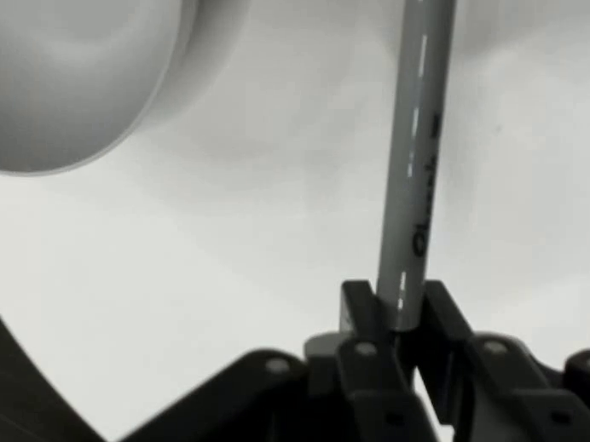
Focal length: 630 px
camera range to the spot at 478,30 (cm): 25.1
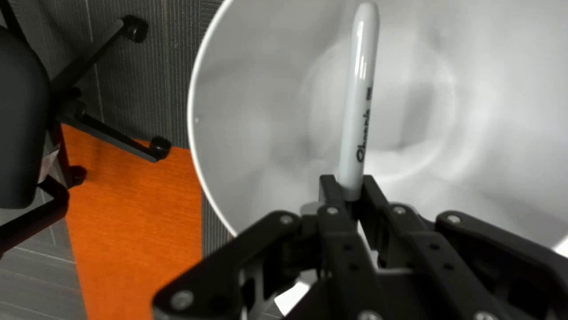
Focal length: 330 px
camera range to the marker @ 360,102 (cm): 14.3
